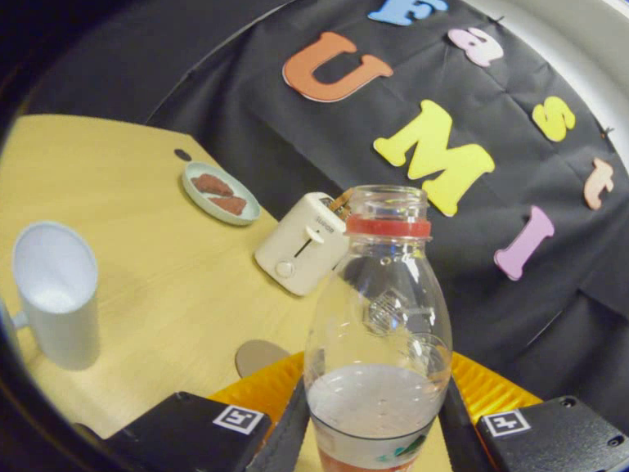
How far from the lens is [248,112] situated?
0.727 m

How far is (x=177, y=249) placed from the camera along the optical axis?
315mm

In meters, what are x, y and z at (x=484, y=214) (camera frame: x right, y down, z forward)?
(0.522, -0.084, 0.711)

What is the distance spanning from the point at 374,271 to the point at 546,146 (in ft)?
3.436

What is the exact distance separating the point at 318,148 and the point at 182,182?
15.69 inches

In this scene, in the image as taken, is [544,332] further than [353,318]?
Yes

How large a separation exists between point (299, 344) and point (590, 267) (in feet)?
4.050

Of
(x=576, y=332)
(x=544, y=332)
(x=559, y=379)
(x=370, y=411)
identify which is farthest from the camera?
(x=544, y=332)

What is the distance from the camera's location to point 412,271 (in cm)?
8.8

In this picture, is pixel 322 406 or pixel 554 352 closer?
pixel 322 406

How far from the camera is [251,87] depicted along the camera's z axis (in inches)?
28.08

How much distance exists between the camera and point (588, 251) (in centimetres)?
66.6

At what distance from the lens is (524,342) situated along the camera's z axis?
0.754m

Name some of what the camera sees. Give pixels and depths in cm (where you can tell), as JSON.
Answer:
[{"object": "small round brownish coaster", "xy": [258, 356], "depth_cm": 25.0}, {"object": "ridged yellow-orange mat", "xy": [263, 390], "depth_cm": 9.4}, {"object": "white cup", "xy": [57, 292]}, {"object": "table", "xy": [173, 288], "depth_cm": 25.6}, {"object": "white toaster", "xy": [303, 243], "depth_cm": 40.4}, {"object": "pale green plate", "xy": [221, 193], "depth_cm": 53.9}]

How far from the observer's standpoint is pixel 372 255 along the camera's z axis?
92mm

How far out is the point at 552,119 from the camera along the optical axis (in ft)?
2.034

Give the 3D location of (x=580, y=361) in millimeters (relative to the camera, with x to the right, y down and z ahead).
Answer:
(912, 527, 483)

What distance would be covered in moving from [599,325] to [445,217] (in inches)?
32.01
